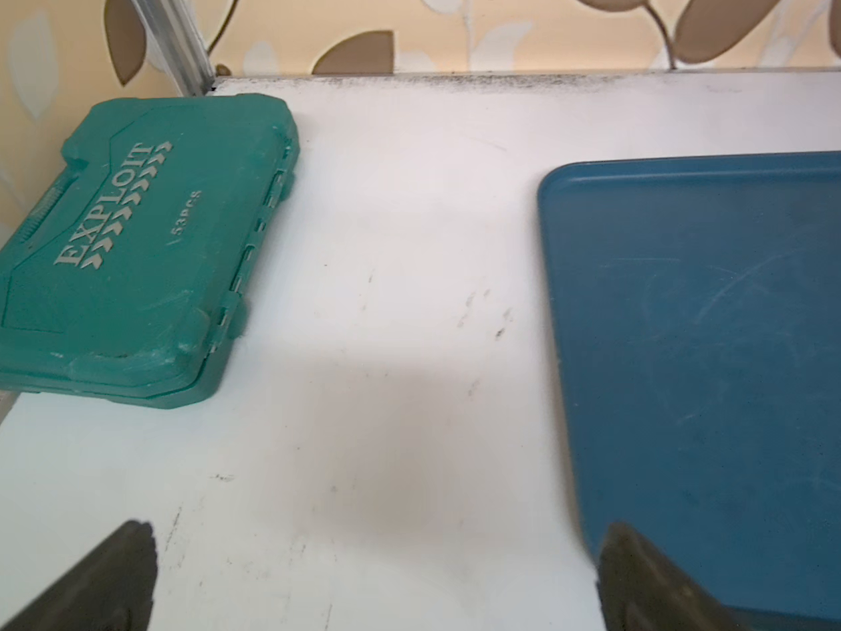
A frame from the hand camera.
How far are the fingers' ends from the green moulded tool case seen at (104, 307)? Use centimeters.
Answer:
23.5cm.
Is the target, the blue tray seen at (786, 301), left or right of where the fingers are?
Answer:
Right.
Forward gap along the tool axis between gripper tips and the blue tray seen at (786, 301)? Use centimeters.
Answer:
16.7cm.
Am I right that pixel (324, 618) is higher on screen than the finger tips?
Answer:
No.
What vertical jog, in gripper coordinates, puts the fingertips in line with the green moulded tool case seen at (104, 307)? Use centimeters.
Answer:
Down by 3.9cm.
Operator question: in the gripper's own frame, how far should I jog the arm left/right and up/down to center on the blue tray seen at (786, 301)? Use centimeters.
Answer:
Right by 23.8cm, down by 3.5cm.
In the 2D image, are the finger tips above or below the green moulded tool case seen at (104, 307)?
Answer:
Below.
